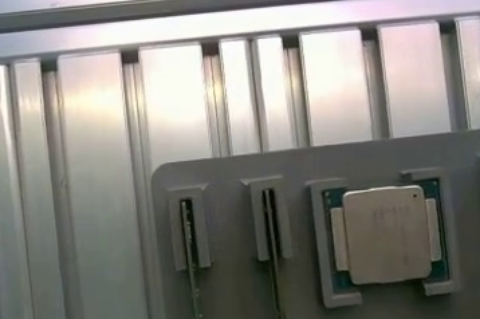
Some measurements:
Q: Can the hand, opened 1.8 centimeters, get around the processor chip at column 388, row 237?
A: No.
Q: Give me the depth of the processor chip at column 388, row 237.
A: ~23.9 centimeters.
